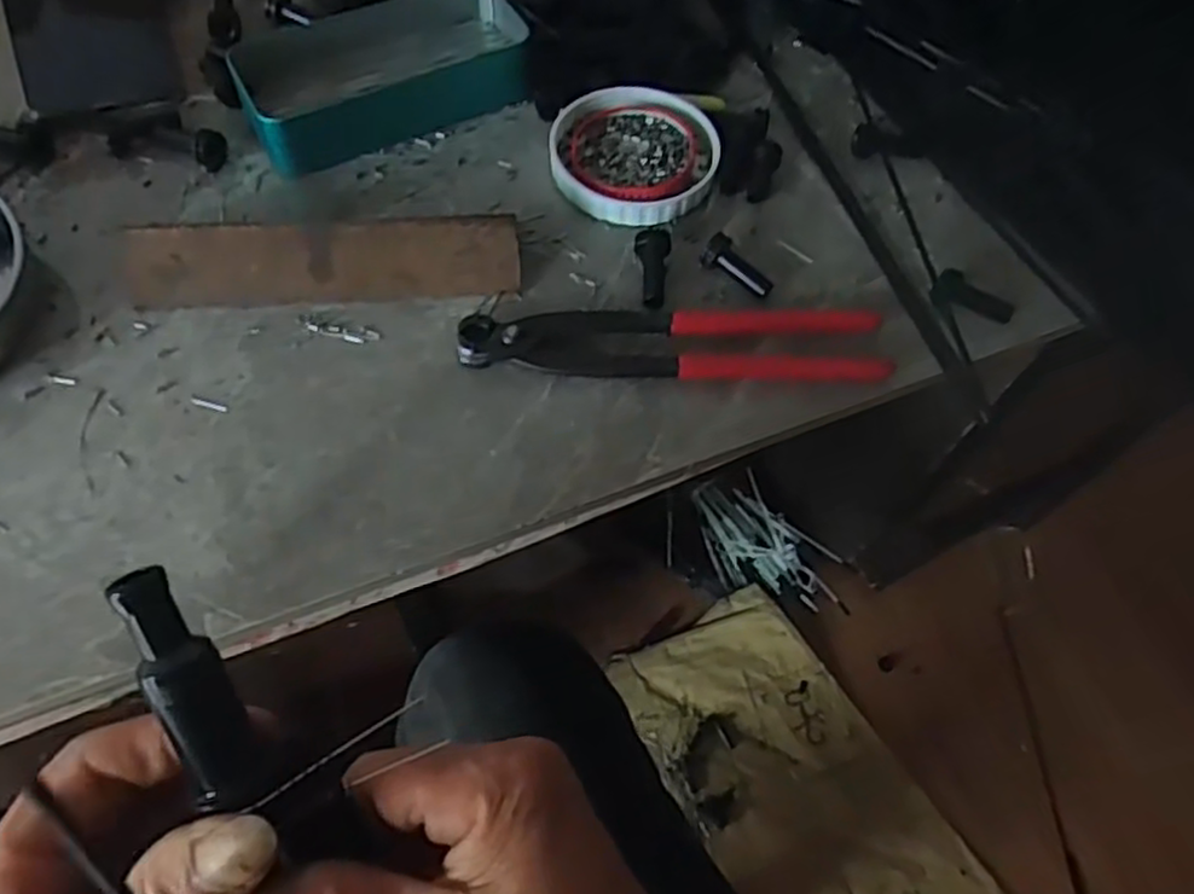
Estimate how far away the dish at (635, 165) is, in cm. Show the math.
Opposite edges: (548, 157), (721, 157)
Actual span: about 9.2 cm
Span in the image = 721 - 548 = 173 px
Focal length: about 840 px
Distance from the camera = focal length * actual span / span in the image = 840 * 9.2 / 173 = 44.7 cm
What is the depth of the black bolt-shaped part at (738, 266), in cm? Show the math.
Opposite edges: (706, 245), (773, 284)
Actual span: about 3.9 cm
Span in the image = sqrt((773 - 706)^2 + (284 - 245)^2) = 78 px
Distance from the camera = focal length * actual span / span in the image = 840 * 3.9 / 78 = 42.0 cm
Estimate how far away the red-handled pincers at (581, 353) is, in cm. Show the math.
Opposite edges: (458, 361), (890, 361)
Actual span: about 20.1 cm
Span in the image = 890 - 458 = 432 px
Distance from the camera = focal length * actual span / span in the image = 840 * 20.1 / 432 = 39.1 cm
